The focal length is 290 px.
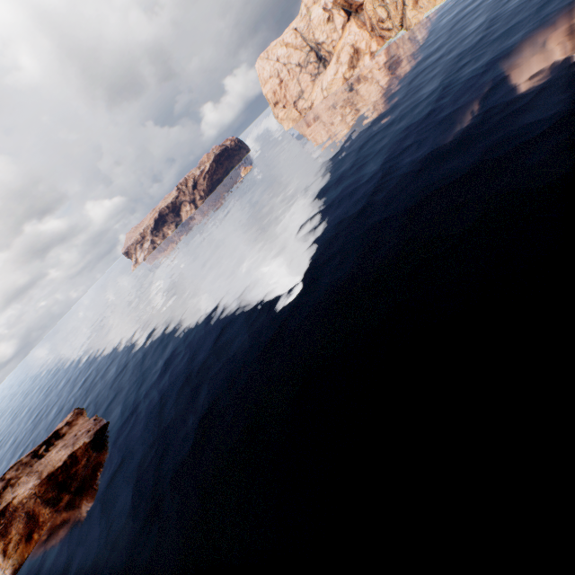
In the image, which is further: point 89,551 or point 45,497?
point 45,497

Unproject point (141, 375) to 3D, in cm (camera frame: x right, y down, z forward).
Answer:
(-2539, 1539, 5000)

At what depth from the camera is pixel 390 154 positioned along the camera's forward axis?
137ft

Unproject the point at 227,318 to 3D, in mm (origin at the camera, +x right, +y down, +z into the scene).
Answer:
(-8754, 4542, 42125)

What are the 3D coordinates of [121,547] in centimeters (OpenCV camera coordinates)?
(-1484, 2328, 2573)

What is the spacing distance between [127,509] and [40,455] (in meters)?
29.1

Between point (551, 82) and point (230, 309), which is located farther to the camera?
point (230, 309)

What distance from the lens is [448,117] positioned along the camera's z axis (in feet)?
123

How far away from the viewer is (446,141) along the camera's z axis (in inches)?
1336

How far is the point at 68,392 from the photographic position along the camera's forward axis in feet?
256

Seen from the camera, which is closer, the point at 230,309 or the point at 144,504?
the point at 144,504

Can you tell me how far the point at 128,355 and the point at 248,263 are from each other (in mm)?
35855

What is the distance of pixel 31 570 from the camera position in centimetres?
3303

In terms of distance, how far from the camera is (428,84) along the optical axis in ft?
164

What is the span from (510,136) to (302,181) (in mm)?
39900

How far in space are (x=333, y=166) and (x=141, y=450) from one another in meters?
53.9

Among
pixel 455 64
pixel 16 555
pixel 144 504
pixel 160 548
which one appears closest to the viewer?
pixel 160 548

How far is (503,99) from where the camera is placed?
3194cm

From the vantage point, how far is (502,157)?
2598cm

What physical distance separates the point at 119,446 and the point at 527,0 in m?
89.9

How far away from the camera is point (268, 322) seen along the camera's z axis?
112 feet

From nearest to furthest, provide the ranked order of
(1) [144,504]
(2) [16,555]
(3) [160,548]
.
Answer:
(3) [160,548], (1) [144,504], (2) [16,555]

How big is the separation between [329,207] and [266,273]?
14.0 m
